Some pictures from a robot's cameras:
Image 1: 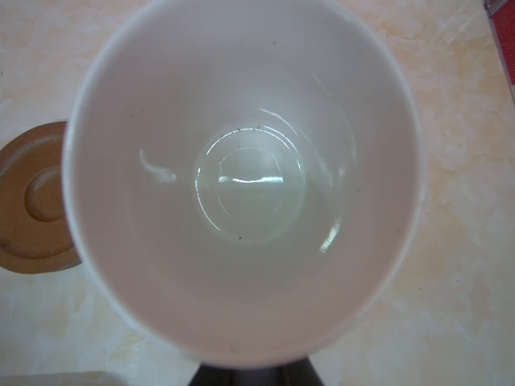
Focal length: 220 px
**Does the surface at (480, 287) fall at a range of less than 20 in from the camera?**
yes

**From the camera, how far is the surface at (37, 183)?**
6.5 in

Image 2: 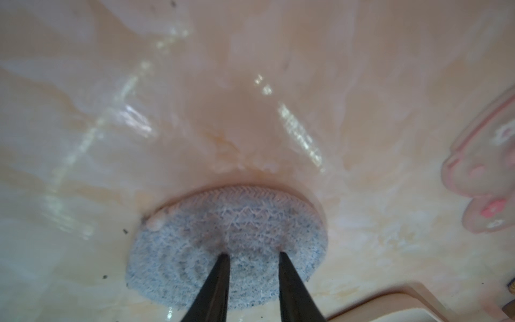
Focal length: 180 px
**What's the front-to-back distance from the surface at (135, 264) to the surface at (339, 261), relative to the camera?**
1.4 in

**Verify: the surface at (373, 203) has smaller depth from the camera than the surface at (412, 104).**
no

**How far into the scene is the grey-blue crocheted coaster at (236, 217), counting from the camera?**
3.2 in

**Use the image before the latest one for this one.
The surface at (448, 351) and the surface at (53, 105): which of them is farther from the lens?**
the surface at (53, 105)

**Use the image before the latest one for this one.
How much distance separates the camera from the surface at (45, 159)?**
6.6 in

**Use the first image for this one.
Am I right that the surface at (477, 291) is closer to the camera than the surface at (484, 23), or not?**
yes

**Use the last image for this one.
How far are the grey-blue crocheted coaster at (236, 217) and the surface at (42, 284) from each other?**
4.4 in

